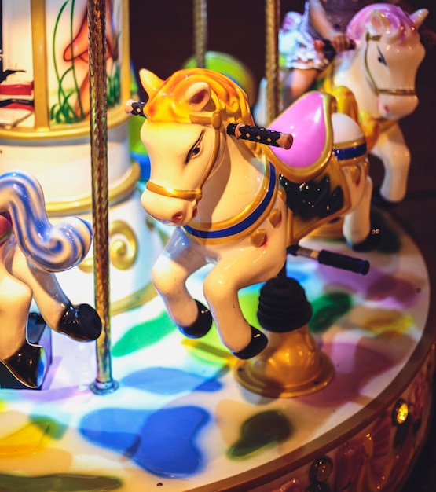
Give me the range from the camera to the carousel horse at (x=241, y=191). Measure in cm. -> Maybe 366 centimetres.
